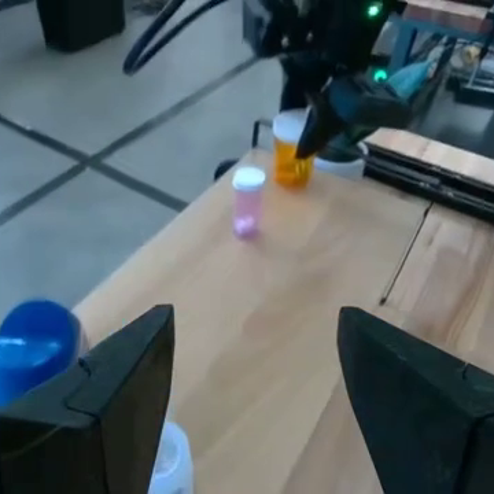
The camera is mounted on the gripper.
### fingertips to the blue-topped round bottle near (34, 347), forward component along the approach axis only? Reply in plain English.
Ignoring sideways offset, the blue-topped round bottle near (34, 347) is ahead of the fingertips along the tool axis by 87 mm.

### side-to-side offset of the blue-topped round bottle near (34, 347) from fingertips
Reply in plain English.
Laterally, the blue-topped round bottle near (34, 347) lies away from the gripper tips by 101 mm to the left.

